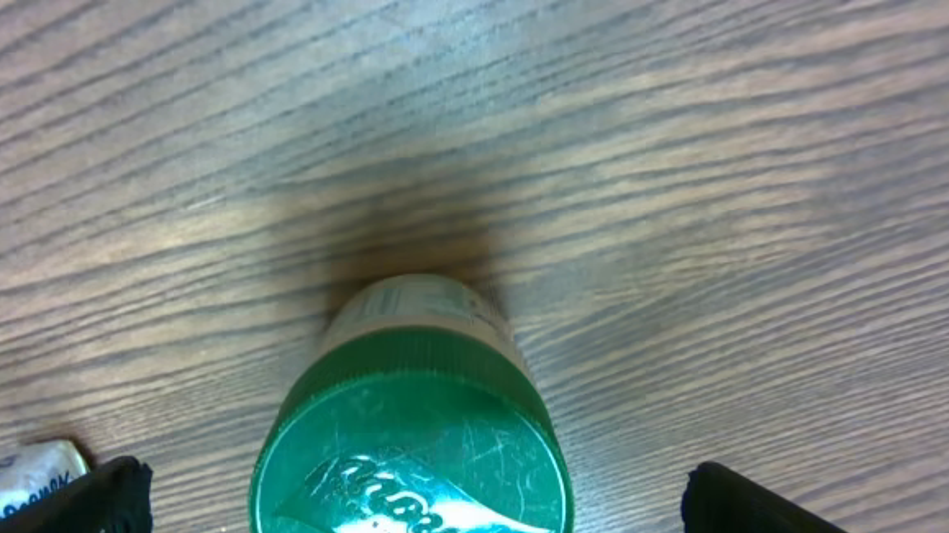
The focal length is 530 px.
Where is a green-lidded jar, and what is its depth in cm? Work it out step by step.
Pixel: (412, 484)
Edge pixels: (271, 432), (553, 432)
Size in the image = 553 − 271 = 282 px
True size ≈ 5.4 cm
Depth = focal length × true size / size in the image = 530 × 5.4 / 282 = 10.1 cm
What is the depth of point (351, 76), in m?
0.164
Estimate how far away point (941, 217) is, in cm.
17.6
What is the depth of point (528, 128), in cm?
16.8
